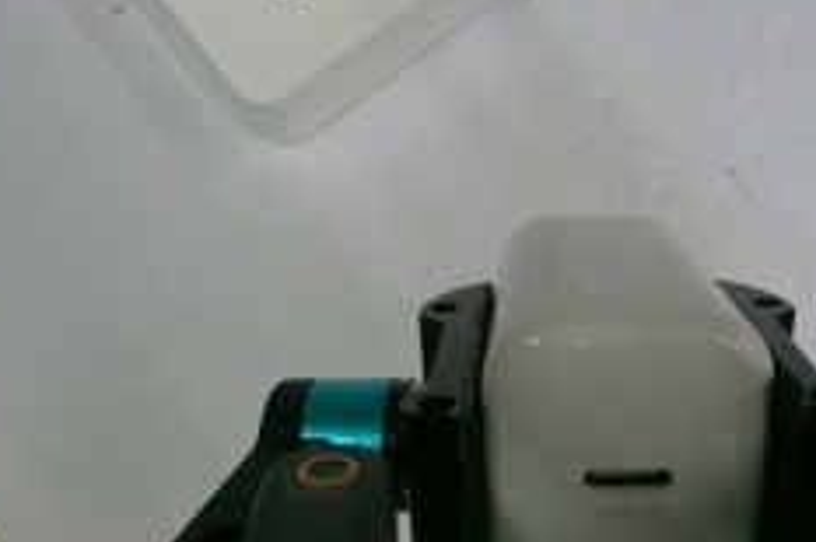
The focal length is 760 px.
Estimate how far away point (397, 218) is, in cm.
22.7
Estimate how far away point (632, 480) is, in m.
0.085
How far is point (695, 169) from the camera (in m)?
0.237
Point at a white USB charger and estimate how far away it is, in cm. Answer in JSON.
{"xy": [621, 491], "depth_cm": 8.5}
